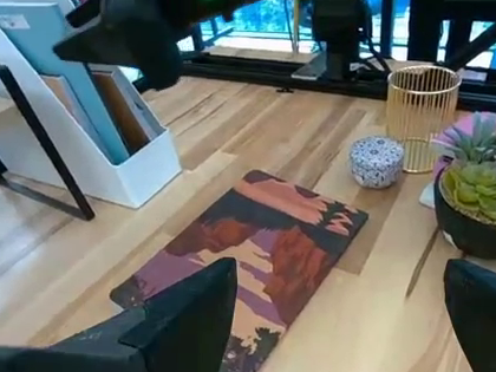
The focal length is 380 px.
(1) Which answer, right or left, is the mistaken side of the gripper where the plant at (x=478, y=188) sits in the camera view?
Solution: Left.
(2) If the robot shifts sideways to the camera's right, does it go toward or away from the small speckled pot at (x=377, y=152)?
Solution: Toward.
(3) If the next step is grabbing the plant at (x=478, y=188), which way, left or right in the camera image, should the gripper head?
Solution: Right.
